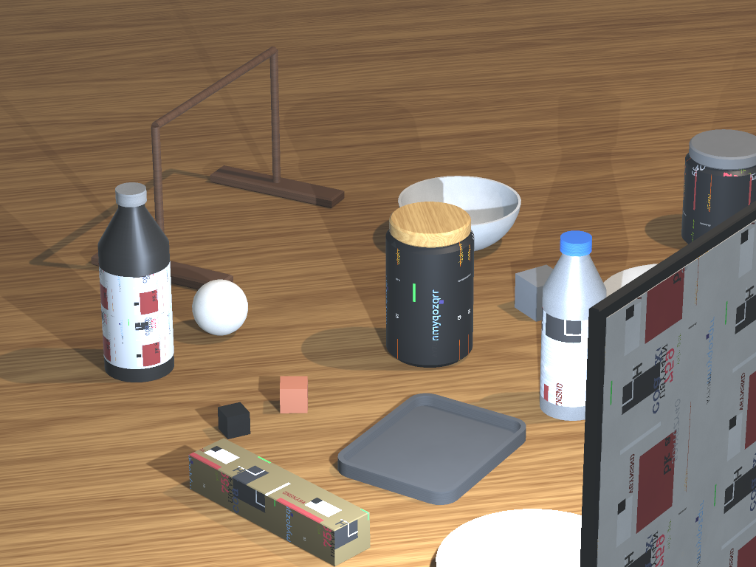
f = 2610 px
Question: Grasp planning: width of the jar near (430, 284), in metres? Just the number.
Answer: 0.09

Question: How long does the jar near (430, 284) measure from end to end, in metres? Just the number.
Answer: 0.16

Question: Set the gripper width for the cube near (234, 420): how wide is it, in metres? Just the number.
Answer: 0.03

